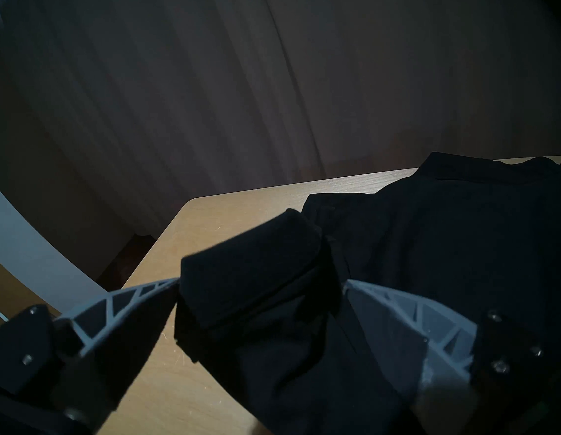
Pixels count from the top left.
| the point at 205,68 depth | 77.5 centimeters. |
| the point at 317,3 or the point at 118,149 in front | The point at 317,3. |
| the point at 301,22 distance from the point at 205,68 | 35.8 centimeters. |
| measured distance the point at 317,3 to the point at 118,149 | 121.2 centimeters. |
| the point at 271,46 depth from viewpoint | 68.0 centimeters. |
